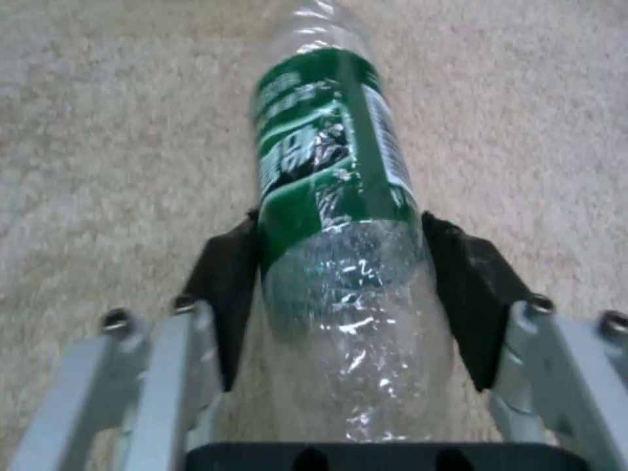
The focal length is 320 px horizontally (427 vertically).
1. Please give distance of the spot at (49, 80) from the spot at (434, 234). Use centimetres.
19.9 centimetres
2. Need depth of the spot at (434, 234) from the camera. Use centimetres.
11.5 centimetres
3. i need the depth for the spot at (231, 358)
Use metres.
0.088 metres
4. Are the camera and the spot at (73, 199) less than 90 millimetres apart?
No
